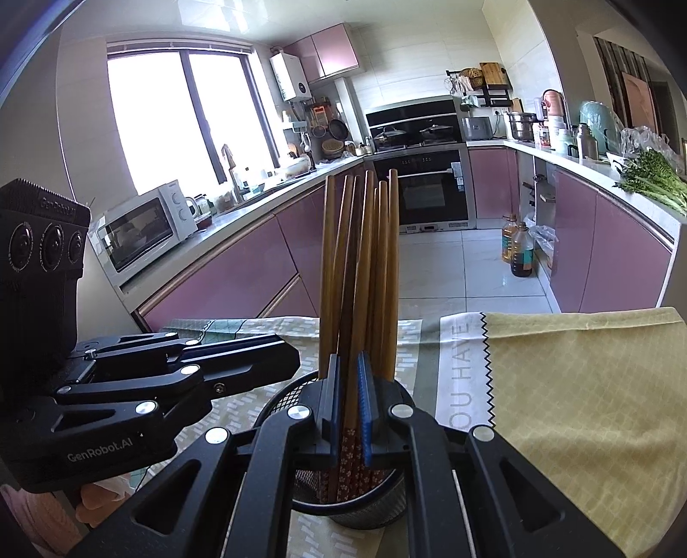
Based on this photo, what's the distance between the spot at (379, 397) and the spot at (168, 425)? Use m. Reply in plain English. Just about 0.07 metres.
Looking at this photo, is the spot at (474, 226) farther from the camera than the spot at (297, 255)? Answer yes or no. yes
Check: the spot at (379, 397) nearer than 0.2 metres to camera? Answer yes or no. yes
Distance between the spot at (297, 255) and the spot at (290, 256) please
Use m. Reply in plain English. Straight line: 0.06 metres.
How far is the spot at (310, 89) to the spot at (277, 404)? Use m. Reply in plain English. Close to 3.00 metres.
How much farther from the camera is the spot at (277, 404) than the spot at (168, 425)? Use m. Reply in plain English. Estimated 0.08 metres.
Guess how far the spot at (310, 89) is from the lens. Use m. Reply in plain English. Somewhere near 2.12 metres.
